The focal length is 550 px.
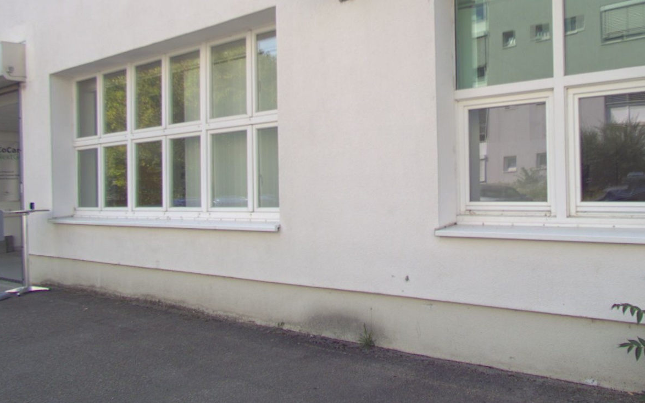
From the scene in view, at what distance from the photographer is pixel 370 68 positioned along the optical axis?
4.62 m

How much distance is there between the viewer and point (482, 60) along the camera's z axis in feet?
14.2

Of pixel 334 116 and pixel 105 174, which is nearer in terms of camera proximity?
pixel 334 116

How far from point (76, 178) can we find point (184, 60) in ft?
9.29

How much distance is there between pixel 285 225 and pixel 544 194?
2414 mm

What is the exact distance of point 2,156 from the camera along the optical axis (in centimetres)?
1478

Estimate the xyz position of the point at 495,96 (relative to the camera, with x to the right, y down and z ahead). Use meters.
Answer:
(1.39, -0.82, 4.24)

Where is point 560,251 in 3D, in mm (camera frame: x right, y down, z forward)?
(1628, 331, 3613)

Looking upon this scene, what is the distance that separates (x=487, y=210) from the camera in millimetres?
4355

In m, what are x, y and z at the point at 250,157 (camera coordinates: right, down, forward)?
(-0.77, -0.48, 6.11)

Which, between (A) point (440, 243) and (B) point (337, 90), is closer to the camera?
(A) point (440, 243)

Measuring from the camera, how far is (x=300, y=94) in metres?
5.16

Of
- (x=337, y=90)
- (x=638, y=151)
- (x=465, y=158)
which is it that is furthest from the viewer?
(x=337, y=90)

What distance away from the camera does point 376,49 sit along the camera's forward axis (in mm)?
4561

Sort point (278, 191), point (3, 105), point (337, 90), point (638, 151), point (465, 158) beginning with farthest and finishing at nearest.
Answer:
1. point (3, 105)
2. point (278, 191)
3. point (337, 90)
4. point (465, 158)
5. point (638, 151)

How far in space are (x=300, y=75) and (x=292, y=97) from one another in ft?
0.72

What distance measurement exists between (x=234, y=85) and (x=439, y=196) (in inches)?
136

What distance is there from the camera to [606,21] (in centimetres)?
366

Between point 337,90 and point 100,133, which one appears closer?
point 337,90

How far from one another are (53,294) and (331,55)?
5.93 m

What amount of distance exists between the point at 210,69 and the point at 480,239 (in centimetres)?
404

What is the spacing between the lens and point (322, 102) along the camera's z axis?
4.95 m

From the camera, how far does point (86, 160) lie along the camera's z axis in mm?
8982
